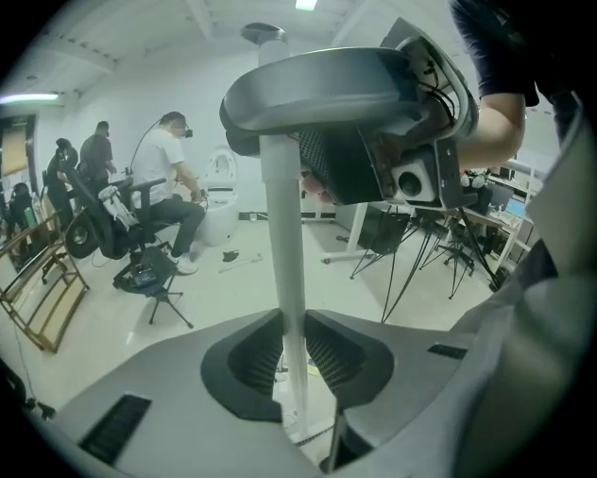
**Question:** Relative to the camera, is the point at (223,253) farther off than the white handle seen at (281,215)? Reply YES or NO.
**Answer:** YES

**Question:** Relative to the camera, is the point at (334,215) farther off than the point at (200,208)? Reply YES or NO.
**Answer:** YES

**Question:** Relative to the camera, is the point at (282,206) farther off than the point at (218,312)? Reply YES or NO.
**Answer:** NO

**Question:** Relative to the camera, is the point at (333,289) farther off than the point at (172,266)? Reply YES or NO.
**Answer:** YES

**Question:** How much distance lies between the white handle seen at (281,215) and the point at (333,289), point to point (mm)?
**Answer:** 1047

